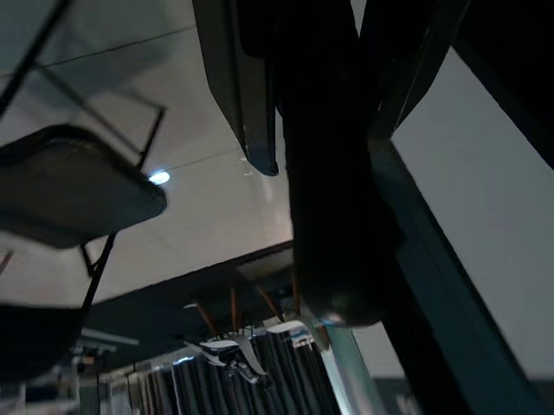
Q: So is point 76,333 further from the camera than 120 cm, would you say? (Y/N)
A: N
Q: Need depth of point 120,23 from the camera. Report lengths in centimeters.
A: ~80.3 cm
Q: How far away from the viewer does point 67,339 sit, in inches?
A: ~32.2 in
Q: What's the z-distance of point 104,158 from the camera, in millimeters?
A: ~659 mm
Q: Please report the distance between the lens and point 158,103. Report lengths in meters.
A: ~1.015 m
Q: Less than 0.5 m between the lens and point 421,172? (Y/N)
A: N
